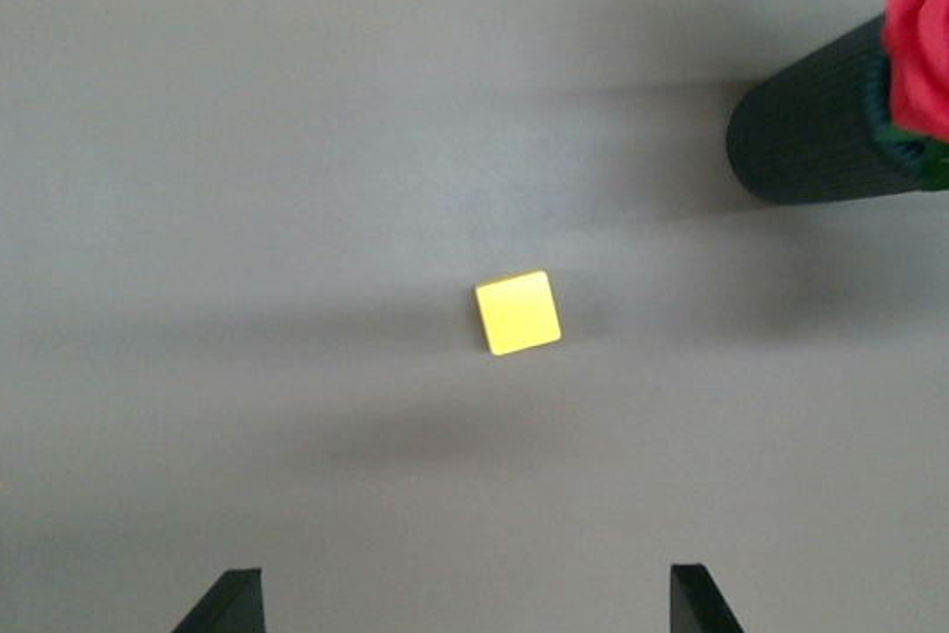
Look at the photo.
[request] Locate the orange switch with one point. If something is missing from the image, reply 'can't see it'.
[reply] can't see it
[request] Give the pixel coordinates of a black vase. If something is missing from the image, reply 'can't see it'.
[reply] (812, 131)
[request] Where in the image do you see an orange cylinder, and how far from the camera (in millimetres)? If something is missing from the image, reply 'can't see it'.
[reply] can't see it
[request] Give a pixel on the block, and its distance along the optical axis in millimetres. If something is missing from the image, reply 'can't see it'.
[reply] (518, 312), 479 millimeters
